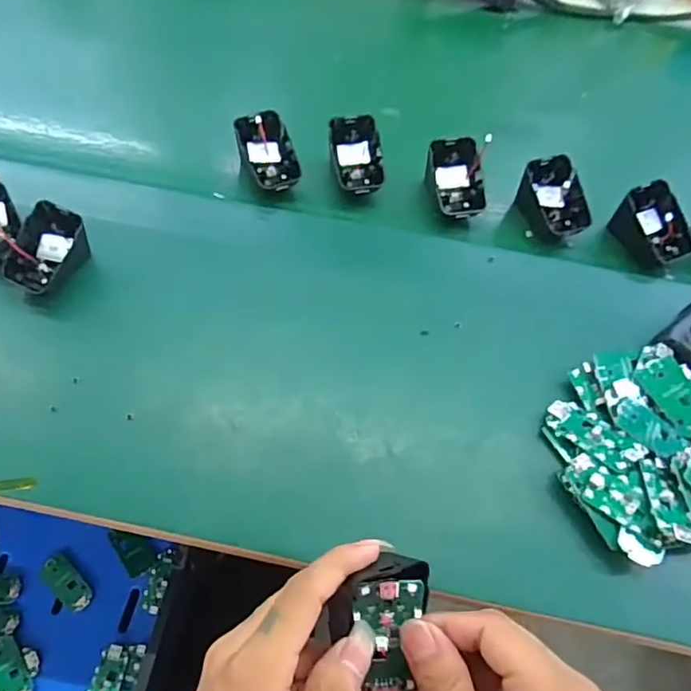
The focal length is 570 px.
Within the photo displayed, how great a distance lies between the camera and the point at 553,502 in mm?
405

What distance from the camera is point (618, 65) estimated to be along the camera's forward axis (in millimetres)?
876

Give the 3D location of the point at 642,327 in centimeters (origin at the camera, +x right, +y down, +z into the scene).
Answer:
(22.8, -0.7, 48.2)

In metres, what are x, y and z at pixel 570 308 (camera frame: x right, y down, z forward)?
(0.175, -0.023, 0.489)

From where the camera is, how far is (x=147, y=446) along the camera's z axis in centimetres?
39.0

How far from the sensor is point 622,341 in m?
0.468

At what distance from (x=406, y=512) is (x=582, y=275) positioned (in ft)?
0.867

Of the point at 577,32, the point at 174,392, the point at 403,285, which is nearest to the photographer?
the point at 174,392

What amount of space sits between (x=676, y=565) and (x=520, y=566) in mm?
101

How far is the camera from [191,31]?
892 millimetres

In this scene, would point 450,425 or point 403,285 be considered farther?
point 403,285

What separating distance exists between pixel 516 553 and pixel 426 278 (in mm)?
232

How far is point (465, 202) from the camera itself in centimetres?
54.4

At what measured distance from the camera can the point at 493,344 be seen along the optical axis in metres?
0.465

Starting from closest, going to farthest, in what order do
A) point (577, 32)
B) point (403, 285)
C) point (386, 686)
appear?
point (386, 686)
point (403, 285)
point (577, 32)

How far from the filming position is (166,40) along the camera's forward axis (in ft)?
2.913

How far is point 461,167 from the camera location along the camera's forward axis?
54.9 centimetres

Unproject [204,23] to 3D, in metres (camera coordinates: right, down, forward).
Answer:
(-0.212, -0.453, 0.892)

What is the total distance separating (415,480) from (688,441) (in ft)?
0.646

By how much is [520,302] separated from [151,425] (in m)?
0.309

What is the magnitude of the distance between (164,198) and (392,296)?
215 millimetres

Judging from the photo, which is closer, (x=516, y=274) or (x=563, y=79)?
(x=516, y=274)

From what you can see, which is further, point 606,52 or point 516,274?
point 606,52
